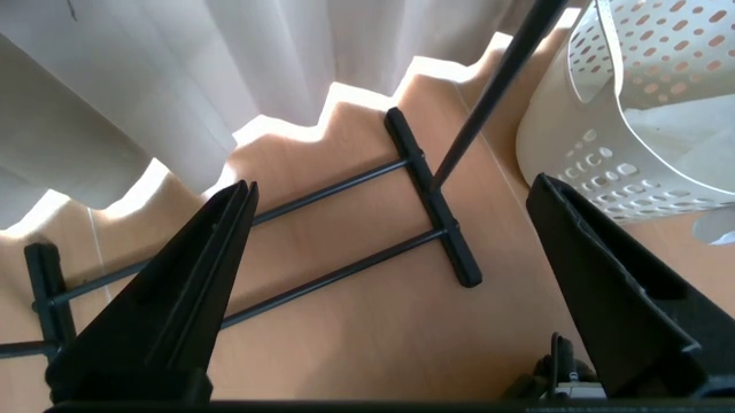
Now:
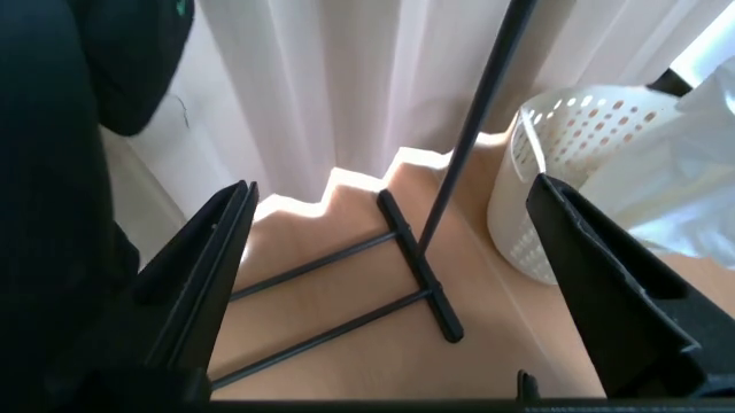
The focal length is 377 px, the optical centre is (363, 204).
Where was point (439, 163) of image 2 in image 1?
[462, 76]
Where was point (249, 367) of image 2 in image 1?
[240, 313]
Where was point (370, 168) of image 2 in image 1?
[378, 84]
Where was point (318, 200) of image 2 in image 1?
[314, 122]
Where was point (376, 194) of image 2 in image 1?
[383, 114]
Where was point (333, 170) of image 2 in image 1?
[332, 85]
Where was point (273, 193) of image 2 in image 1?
[261, 114]
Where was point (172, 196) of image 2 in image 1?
[117, 118]
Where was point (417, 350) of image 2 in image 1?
[428, 296]
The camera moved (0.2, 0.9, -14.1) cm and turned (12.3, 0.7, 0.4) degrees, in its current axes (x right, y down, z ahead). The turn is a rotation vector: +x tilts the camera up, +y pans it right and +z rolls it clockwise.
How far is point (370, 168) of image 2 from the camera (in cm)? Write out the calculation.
Same point in image 1: (378, 84)
Lens distortion: small
Without the rotation = (378, 84) rotated by (-12.3, -0.7, -0.4) degrees = (372, 169)
Disparity in x = 372 - 370 = 2 px, too small to triangulate
Depth by eye ≈ 93.2 cm
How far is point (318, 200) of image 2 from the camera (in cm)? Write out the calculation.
Same point in image 1: (314, 122)
Lens distortion: small
Without the rotation = (314, 122) rotated by (-12.3, -0.7, -0.4) degrees = (310, 204)
Disparity in x = 310 - 318 = -8 px, too small to triangulate
Depth by eye ≈ 93.9 cm
